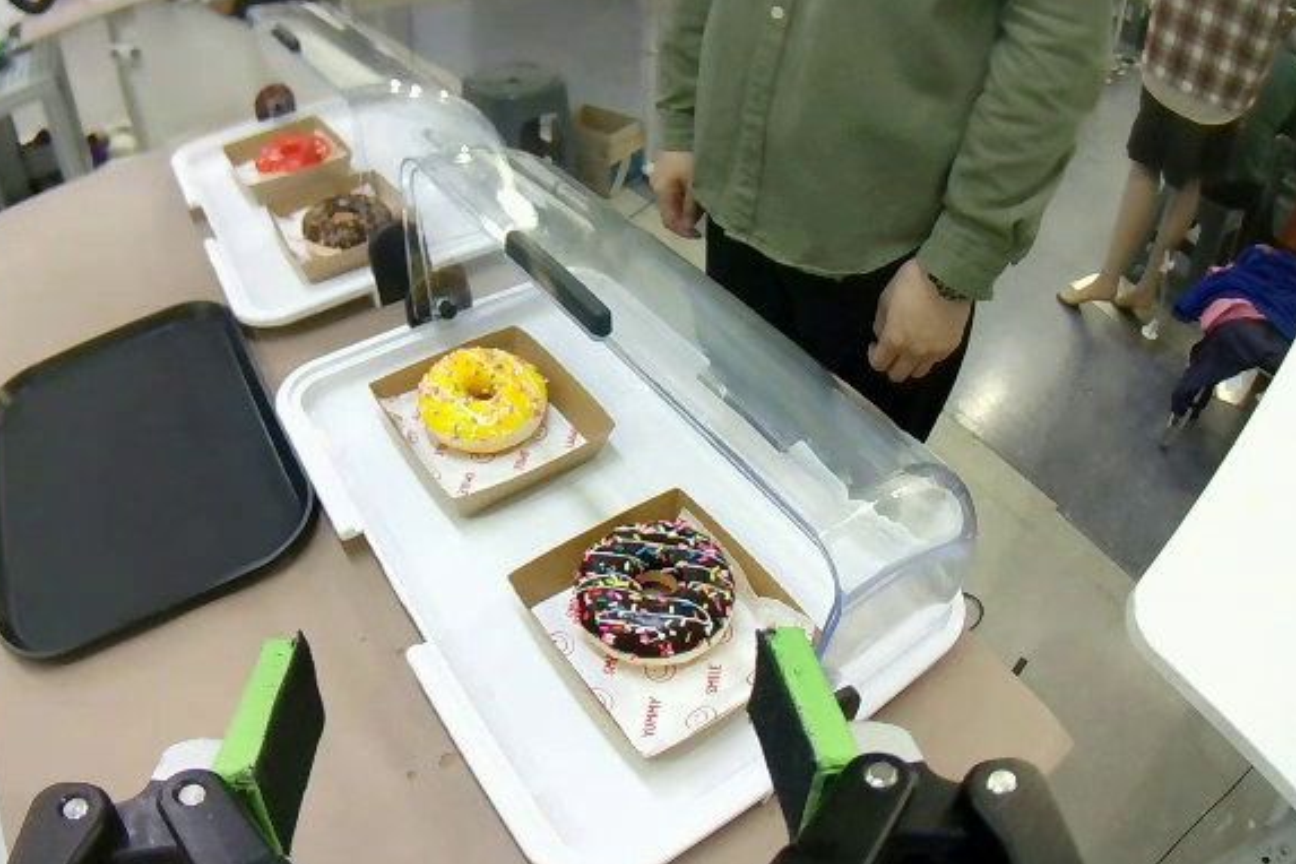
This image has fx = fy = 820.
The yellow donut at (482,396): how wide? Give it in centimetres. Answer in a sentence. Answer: The real width of the yellow donut at (482,396) is roughly 9.1 centimetres.
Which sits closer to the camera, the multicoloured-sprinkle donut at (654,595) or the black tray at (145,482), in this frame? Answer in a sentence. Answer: Of the multicoloured-sprinkle donut at (654,595) and the black tray at (145,482), nearest the camera position is the multicoloured-sprinkle donut.
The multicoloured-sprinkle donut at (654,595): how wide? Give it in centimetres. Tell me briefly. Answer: The multicoloured-sprinkle donut at (654,595) has a width of 9.1 centimetres.
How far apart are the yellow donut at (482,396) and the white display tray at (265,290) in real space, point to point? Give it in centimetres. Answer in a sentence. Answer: Between the yellow donut at (482,396) and the white display tray at (265,290), the distance is 28.7 centimetres.
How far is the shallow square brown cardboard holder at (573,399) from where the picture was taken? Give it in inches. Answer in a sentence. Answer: From the lens, the shallow square brown cardboard holder at (573,399) is about 23.4 inches away.
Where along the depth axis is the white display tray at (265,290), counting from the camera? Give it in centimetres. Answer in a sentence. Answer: The white display tray at (265,290) lies at roughly 73.6 centimetres from the camera.
